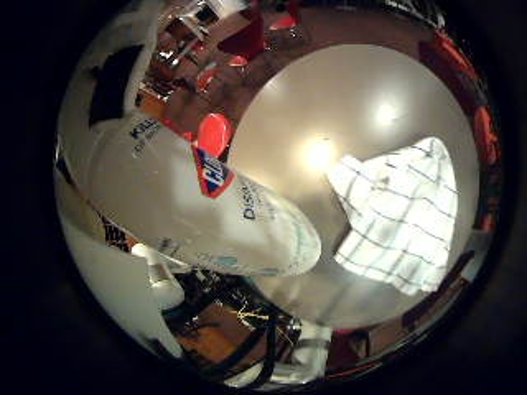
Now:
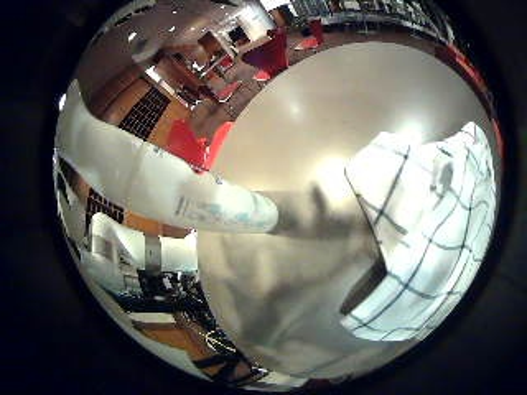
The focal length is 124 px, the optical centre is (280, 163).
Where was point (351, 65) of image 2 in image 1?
[333, 76]
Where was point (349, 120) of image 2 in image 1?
[329, 138]
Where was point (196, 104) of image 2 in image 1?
[169, 95]
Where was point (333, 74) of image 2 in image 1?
[317, 89]
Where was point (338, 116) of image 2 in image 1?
[321, 133]
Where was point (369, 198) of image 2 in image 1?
[338, 191]
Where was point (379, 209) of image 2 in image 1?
[343, 197]
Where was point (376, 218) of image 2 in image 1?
[342, 201]
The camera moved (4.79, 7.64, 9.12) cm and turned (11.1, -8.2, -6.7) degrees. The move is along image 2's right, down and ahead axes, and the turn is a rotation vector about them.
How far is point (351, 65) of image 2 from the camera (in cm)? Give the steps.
In image 1: (333, 76)
Lens distortion: too large to triangulate
Depth by eye ≈ 23.8 cm
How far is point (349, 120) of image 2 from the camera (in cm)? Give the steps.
In image 1: (329, 138)
Lens distortion: too large to triangulate
Depth by eye ≈ 17.4 cm
